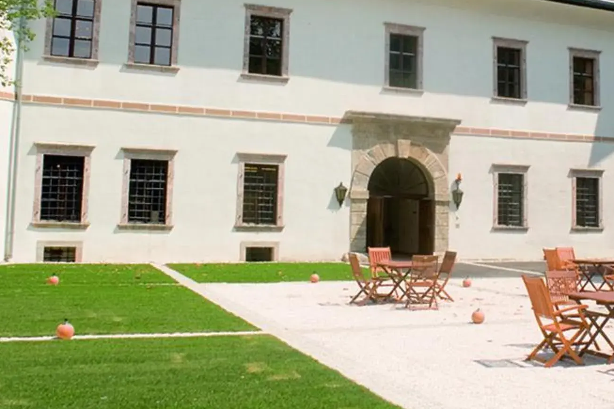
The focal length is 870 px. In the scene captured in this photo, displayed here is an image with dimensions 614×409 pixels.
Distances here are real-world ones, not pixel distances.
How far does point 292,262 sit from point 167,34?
21.9 feet

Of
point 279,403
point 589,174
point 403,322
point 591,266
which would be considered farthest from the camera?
point 589,174

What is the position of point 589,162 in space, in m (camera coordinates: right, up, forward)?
(9.04, 1.31, 27.04)

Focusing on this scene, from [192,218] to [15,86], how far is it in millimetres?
5164

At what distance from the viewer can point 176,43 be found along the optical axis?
22823 mm

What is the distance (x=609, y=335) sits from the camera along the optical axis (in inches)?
427

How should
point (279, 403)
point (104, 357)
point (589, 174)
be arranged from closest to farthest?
point (279, 403)
point (104, 357)
point (589, 174)

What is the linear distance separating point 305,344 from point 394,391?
260cm

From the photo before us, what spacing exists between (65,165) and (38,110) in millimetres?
1441

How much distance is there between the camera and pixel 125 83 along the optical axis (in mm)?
22460

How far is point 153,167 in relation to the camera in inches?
896

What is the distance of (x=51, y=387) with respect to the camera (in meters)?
7.64

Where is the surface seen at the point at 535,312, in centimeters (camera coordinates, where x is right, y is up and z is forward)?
(236, -112, 891)

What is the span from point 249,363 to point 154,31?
51.3 feet

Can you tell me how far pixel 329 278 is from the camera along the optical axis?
19.1m

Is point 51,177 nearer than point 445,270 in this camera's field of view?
No

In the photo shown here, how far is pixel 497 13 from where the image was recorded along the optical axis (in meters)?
26.0

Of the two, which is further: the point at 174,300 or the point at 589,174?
the point at 589,174

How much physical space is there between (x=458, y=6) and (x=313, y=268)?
31.0 feet

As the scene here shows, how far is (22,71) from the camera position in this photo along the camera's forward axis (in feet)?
71.6

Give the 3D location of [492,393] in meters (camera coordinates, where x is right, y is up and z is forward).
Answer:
(1.60, -1.62, 7.50)

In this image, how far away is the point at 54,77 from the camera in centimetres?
2201

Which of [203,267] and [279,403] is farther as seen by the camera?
[203,267]
